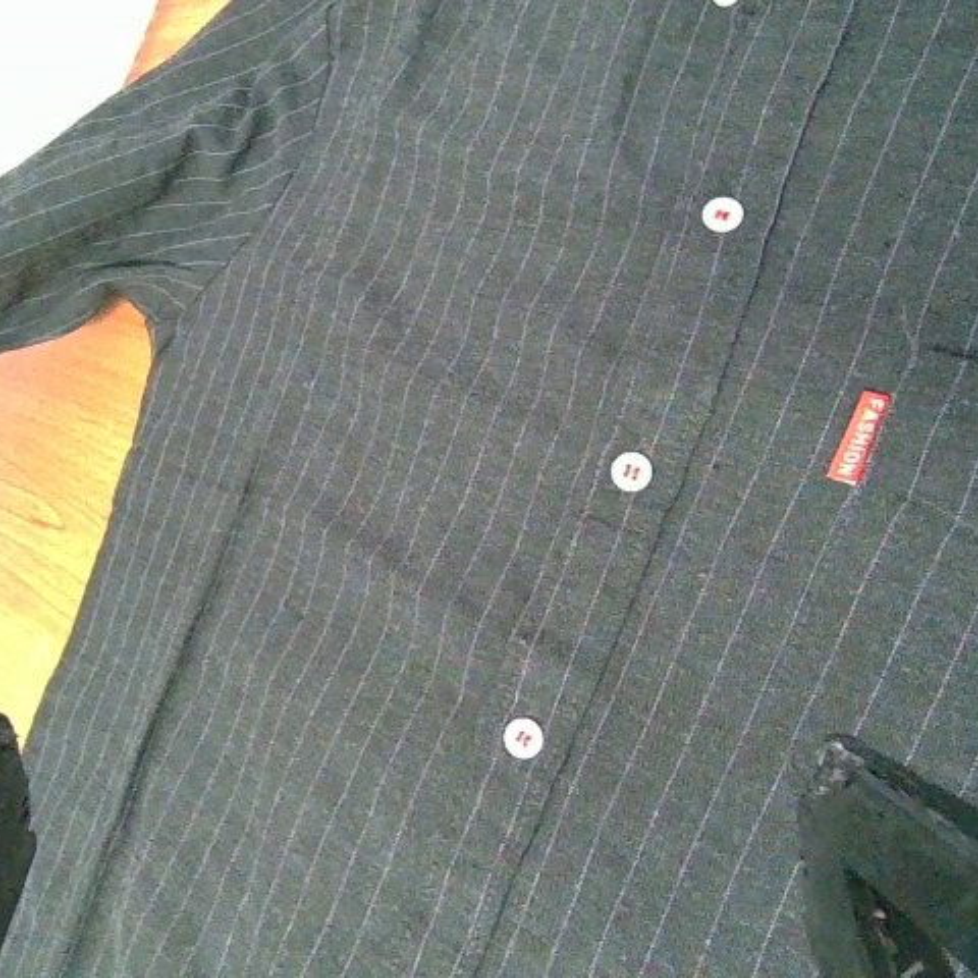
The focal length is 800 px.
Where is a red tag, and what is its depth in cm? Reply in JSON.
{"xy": [848, 463], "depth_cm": 20.5}
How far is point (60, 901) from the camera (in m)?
0.33
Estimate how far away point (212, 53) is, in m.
0.35
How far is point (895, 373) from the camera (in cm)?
20.2
